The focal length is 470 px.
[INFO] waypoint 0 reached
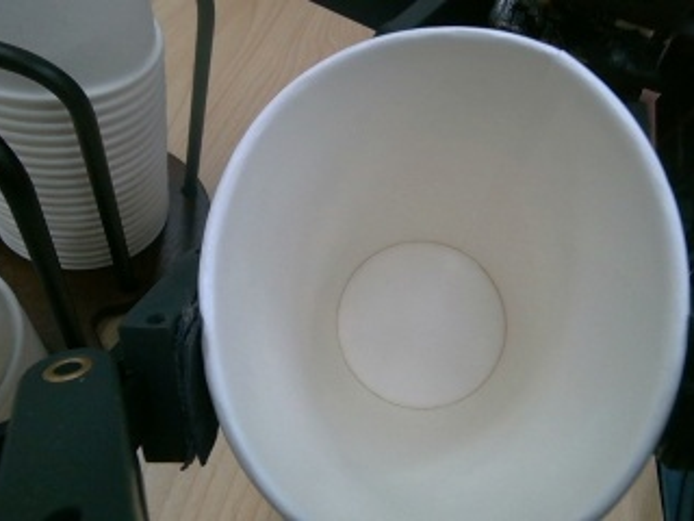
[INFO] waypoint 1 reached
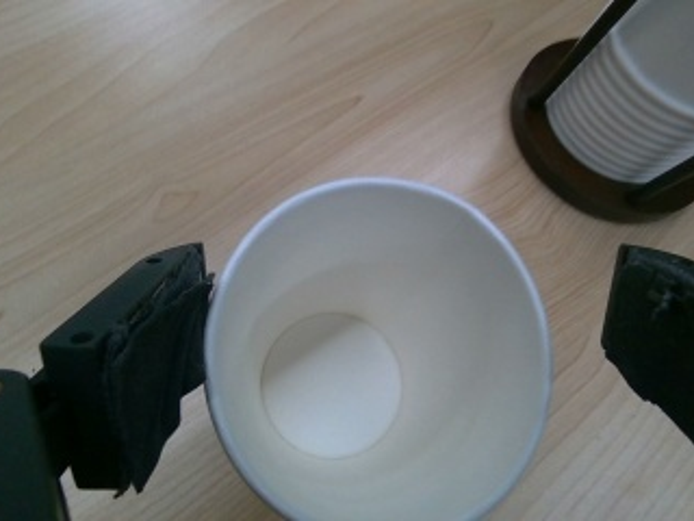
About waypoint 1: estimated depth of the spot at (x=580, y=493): 17.8 cm
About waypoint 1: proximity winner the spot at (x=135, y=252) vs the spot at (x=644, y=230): the spot at (x=135, y=252)
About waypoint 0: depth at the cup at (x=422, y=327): 11.5 cm
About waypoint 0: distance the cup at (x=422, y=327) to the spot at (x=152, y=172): 14.4 cm
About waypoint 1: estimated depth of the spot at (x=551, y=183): 22.2 cm
